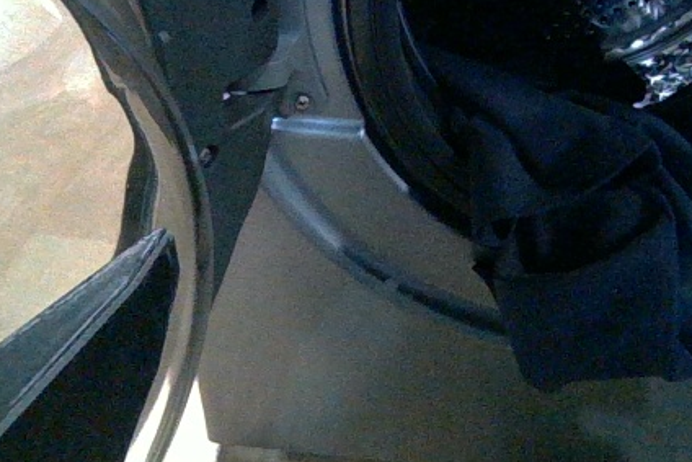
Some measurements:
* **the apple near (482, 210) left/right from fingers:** apple not visible
* **gripper lateral delta to the clothes near (621, 224):** right by 5.1 in
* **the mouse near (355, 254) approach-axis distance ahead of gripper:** not visible
